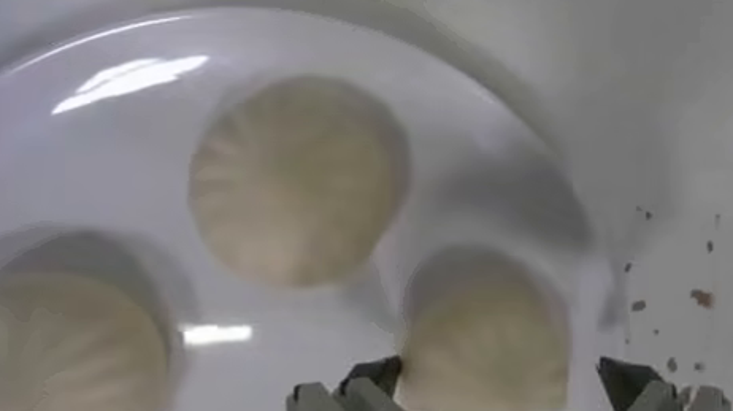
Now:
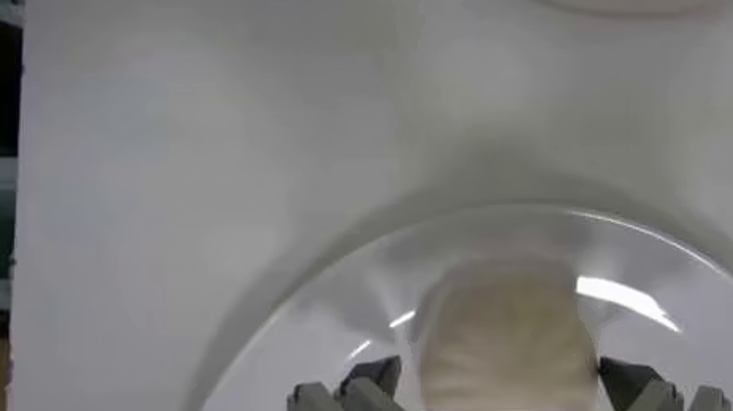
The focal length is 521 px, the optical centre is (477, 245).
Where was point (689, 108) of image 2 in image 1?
out of view
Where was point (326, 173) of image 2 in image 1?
out of view
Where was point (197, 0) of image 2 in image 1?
out of view
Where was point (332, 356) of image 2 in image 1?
[95, 143]
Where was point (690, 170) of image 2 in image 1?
[539, 53]
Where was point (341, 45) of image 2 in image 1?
out of view
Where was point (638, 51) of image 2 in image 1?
out of view
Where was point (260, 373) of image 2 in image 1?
out of view
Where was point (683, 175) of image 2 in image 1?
[530, 56]
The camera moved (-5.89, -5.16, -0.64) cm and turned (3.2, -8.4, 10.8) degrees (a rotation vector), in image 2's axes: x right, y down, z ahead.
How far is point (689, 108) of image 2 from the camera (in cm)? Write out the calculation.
In image 1: out of view, so can't triangulate
Depth by eye: about 27.3 cm
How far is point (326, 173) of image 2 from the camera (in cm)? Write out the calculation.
In image 1: out of view, so can't triangulate
Depth by eye: about 25.2 cm
